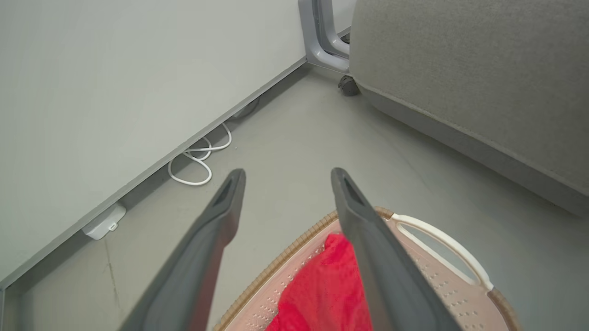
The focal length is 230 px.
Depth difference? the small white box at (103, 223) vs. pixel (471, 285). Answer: approx. 29.0 cm
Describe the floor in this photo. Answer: The floor is plain, smooth and grey.
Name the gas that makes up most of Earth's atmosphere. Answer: Nitrogen
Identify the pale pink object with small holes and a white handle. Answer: It is a basket, seen partly at the bottom of the photo.
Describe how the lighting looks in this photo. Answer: The lighting is soft and even, with no harsh shadows.
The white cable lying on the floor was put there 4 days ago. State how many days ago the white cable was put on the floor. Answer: It was put there 4 days ago.
